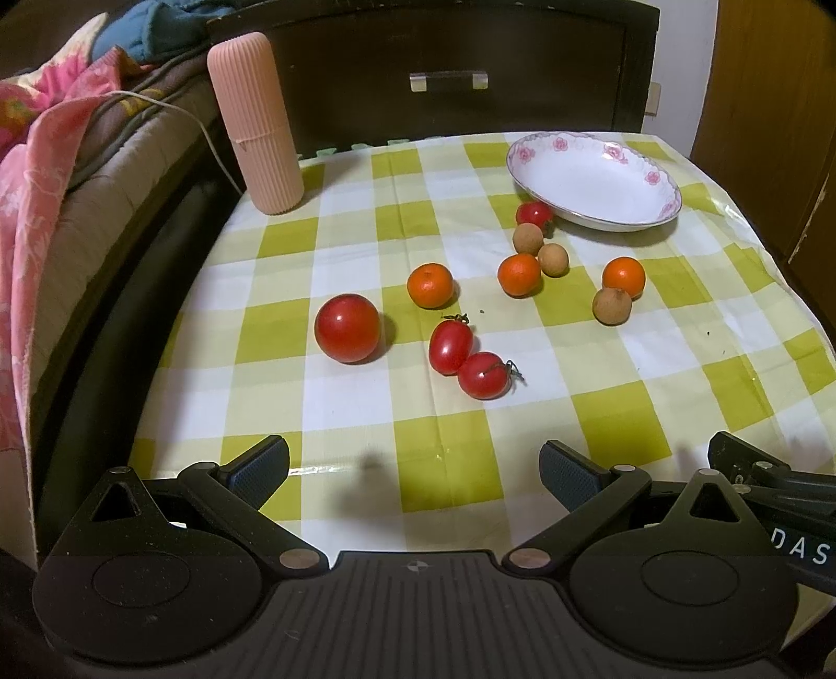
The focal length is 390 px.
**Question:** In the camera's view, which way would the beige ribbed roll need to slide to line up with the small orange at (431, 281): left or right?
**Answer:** right

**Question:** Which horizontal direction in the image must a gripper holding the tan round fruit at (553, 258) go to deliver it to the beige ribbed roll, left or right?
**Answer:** left

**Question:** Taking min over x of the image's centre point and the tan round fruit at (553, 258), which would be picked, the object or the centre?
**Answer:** the centre

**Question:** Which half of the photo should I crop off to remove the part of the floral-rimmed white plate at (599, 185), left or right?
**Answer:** right

